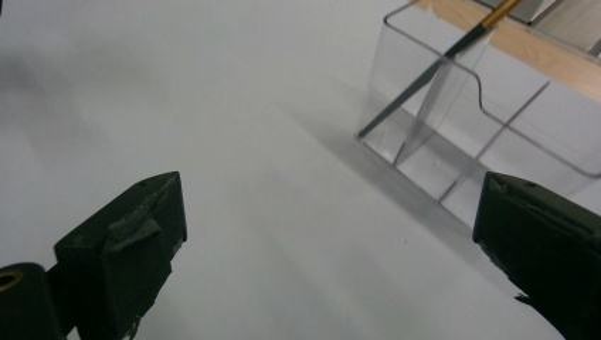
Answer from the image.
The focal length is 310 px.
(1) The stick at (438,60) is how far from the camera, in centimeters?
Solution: 15.6 cm
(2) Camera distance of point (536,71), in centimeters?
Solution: 30.9 cm
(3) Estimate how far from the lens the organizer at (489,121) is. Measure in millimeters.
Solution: 156 mm
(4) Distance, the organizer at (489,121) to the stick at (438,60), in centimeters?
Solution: 4.0 cm
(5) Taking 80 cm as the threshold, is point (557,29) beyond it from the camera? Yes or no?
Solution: Yes
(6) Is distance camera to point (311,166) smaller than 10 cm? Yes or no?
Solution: No
